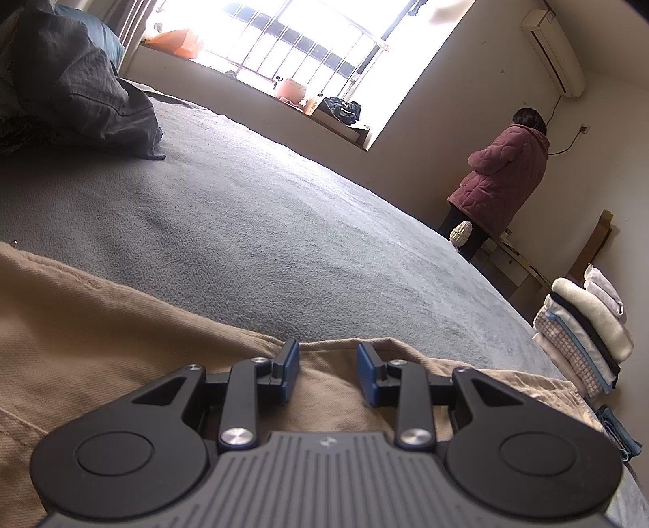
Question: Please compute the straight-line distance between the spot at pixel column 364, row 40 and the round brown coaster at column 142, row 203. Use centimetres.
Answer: I'd need a view that shows the round brown coaster, and this one doesn't.

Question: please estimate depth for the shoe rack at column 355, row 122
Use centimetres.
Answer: I can't spot any shoe rack.

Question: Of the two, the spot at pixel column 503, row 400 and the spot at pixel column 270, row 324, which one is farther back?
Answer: the spot at pixel column 270, row 324

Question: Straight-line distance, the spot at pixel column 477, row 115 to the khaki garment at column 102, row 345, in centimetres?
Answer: 192.2 cm

